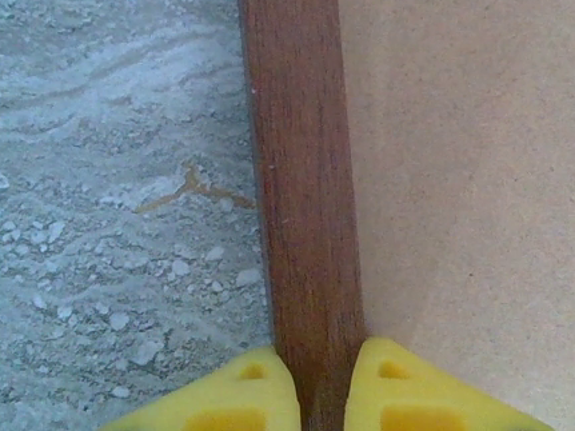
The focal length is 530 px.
- depth of pixel [471, 31]
[meters] Leave out the unit.
= 0.098
- what is distance of pixel [351, 138] to the camera
[meters] Leave out the unit.
= 0.098
- How much distance separates the camera from pixel [284, 63] in meters? Leave out the unit.
= 0.081
